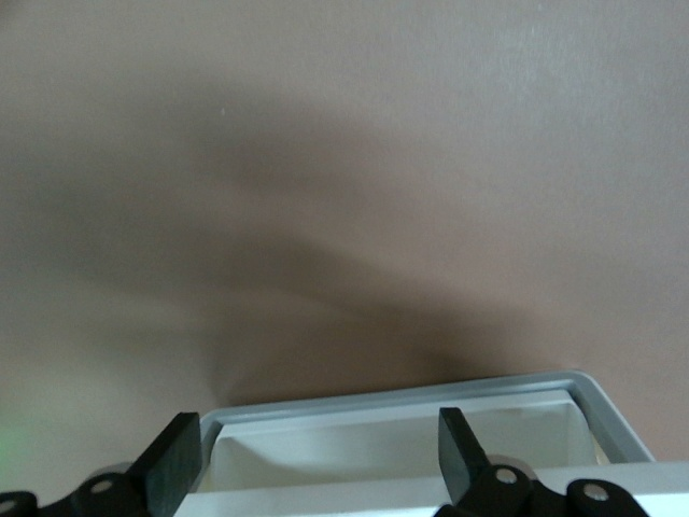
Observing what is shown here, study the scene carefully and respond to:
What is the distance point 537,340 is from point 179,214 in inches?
9.88

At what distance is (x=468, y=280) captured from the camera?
26.6 cm

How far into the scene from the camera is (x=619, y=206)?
0.782 ft

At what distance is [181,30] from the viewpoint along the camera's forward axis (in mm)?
225

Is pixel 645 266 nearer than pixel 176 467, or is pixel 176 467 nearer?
pixel 176 467

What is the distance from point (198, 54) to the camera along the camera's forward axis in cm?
22.9

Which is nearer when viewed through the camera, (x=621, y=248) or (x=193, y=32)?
(x=193, y=32)

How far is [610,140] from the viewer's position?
0.225 m

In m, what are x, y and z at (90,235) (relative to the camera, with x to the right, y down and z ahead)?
(-0.174, -0.019, 0.281)

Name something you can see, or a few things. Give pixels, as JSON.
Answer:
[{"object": "drawer", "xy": [431, 436]}]

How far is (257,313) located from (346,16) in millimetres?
192

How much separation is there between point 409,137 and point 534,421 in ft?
0.658

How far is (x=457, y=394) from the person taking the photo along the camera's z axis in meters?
0.288

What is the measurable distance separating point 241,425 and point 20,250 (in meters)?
0.201

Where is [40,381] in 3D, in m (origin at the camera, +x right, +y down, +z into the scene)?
(-0.253, 0.098, 0.341)

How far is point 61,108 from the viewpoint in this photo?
248 mm

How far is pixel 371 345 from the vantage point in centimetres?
29.4

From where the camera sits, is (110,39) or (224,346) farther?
(224,346)
